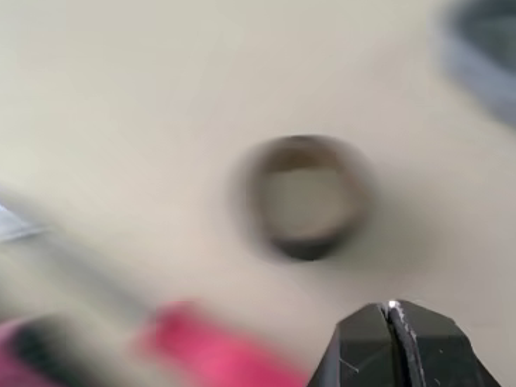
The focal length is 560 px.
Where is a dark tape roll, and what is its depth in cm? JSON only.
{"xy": [315, 155], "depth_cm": 19.8}
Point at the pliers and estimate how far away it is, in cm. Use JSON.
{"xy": [13, 363], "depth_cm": 15.6}
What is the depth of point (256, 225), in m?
0.189
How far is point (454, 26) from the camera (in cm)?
20.8
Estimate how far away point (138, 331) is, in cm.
17.0
